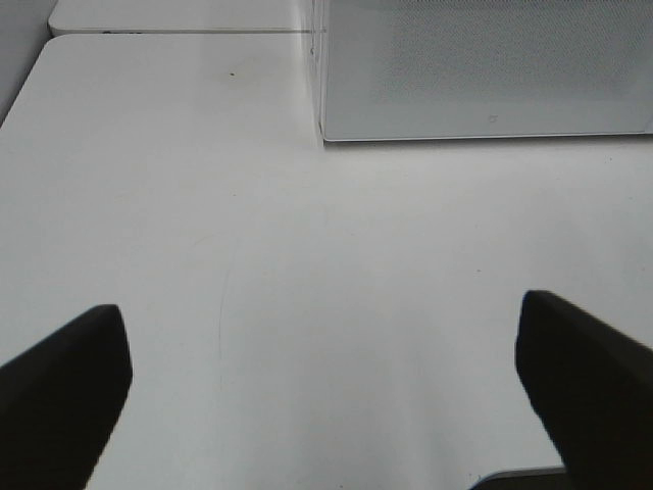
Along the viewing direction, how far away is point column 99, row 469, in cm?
Roughly 33.3 cm

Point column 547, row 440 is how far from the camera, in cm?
Roughly 35.2 cm

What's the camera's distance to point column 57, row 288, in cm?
Roughly 42.4 cm

